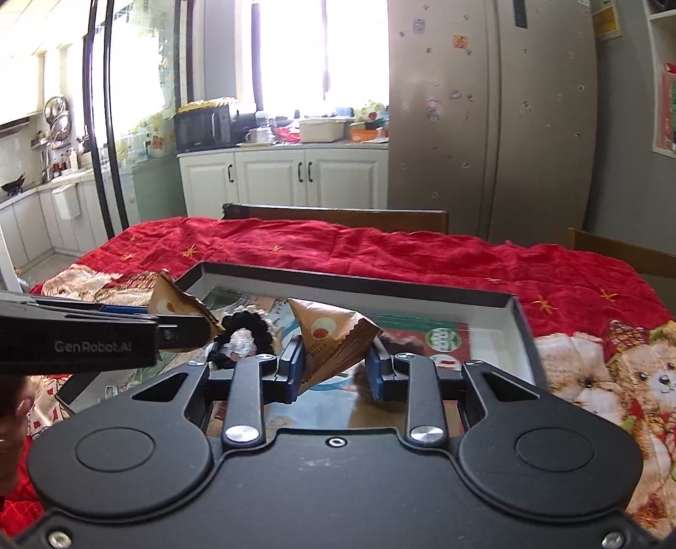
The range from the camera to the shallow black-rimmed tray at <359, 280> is 0.29 meters.
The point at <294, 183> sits 1.71 meters from the camera.
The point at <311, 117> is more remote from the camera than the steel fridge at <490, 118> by 0.65 meters.
